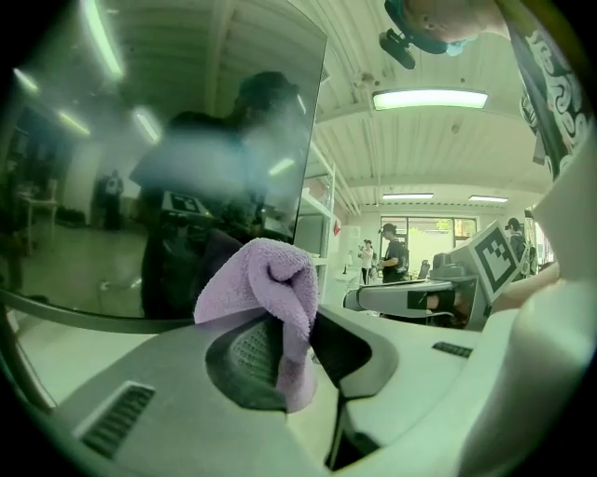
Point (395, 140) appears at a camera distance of 186.8 centimeters.
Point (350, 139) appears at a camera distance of 209.4 centimeters.
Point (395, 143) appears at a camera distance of 193.3 centimeters.
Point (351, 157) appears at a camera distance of 259.7 centimeters.
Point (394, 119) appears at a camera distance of 148.9 centimeters.
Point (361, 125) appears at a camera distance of 175.5 centimeters.
